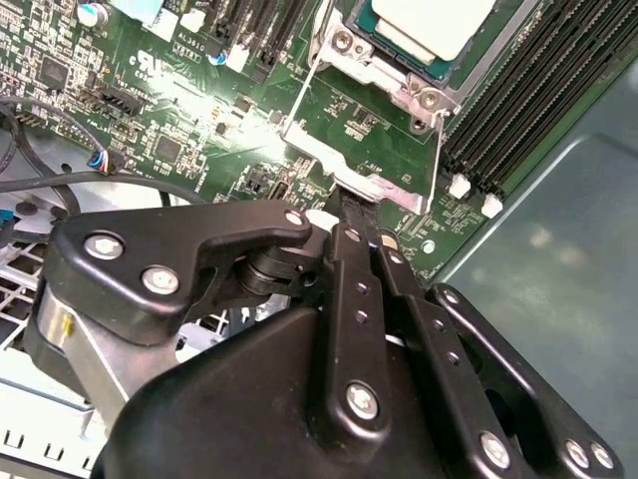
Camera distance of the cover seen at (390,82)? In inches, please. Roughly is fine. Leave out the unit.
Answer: 7
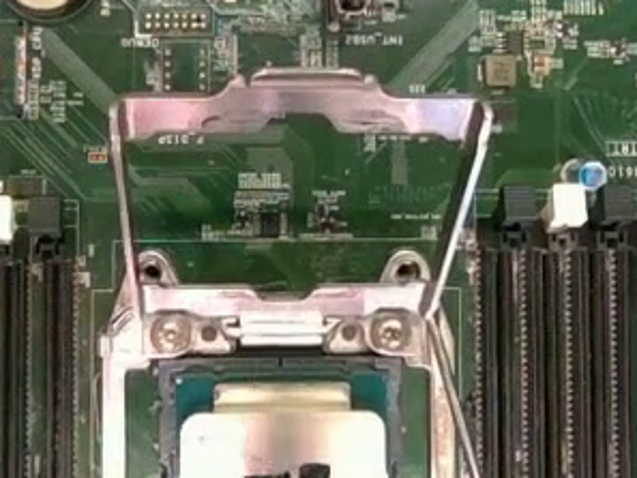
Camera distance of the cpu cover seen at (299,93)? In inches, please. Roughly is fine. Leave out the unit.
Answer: 5
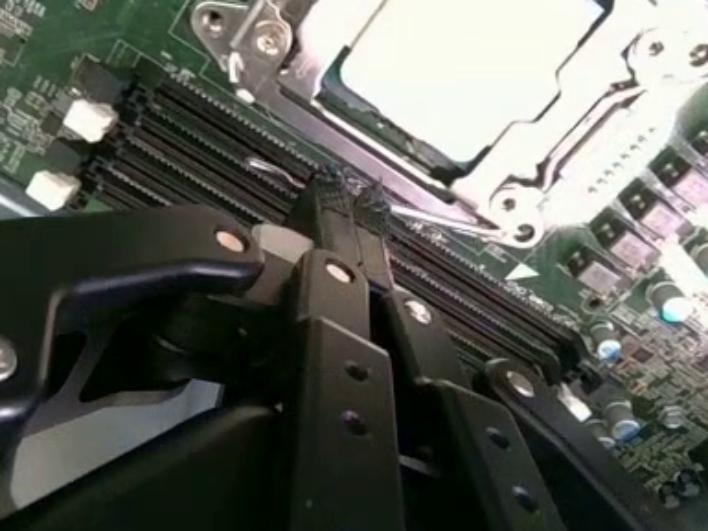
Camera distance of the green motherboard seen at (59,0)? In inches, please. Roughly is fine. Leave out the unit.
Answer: 6
